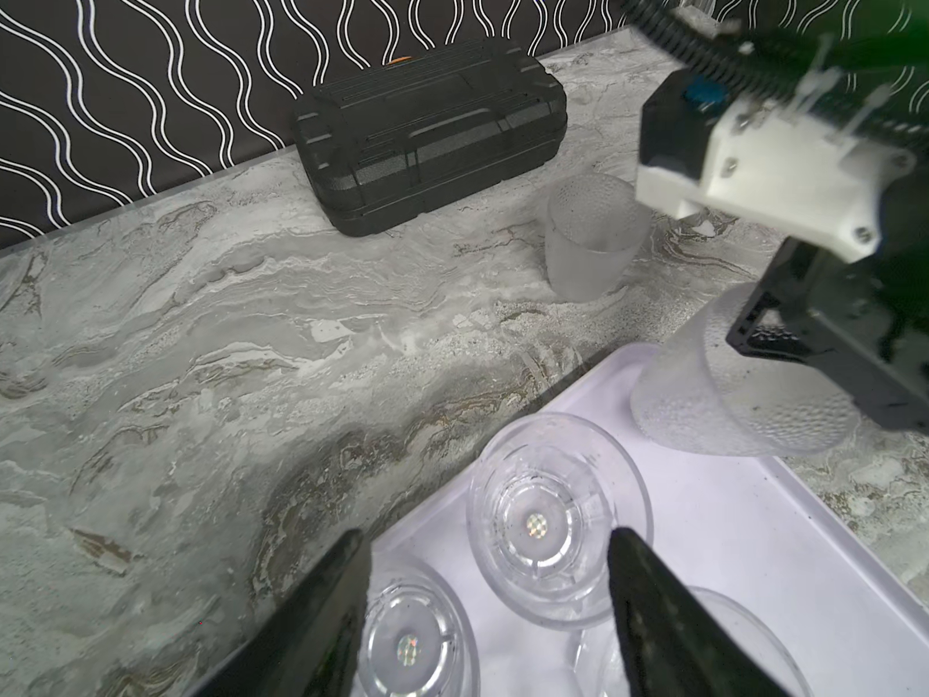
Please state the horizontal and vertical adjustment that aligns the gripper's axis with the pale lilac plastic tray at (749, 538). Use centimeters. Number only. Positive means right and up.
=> 16.5, -13.6
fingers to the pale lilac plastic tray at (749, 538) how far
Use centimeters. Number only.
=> 23.8
